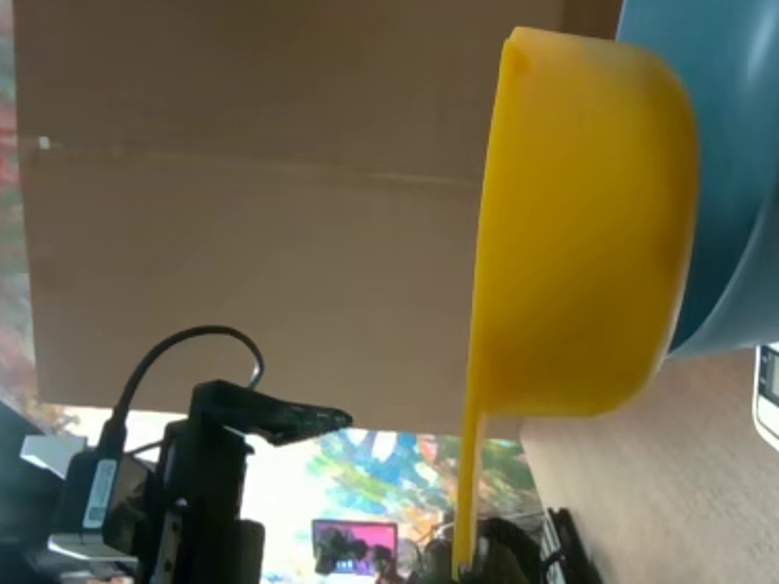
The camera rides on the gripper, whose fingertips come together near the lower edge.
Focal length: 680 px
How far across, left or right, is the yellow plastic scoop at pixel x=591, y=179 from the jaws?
right by 1.7 cm
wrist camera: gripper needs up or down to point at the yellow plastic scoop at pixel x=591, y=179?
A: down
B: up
B: up
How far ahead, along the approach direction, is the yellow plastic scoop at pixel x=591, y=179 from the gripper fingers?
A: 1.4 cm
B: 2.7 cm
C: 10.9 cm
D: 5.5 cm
B: 2.7 cm
